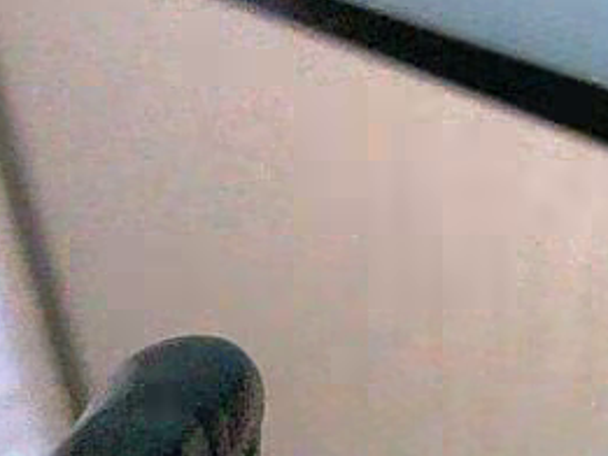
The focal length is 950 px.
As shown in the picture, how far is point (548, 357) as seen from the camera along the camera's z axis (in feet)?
1.197

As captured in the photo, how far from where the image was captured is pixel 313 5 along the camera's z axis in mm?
416

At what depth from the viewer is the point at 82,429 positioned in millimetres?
78

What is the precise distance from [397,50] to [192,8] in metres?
0.147

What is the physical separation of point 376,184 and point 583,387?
0.414 feet

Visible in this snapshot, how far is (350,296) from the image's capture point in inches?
18.33

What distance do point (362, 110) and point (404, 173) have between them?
0.105 feet

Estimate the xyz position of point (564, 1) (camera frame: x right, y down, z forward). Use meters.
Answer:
(0.084, -0.073, 0.307)

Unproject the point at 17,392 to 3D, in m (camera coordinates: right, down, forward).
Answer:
(-0.291, 0.171, 1.018)

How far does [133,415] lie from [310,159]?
375 mm

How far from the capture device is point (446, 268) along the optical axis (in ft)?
1.303

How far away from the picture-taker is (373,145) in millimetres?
409

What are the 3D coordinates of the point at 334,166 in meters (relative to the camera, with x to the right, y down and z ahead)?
(0.014, -0.027, 0.438)

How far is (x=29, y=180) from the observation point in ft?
2.628

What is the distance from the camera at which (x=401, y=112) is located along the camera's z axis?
388 millimetres

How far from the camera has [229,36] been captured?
47.3cm
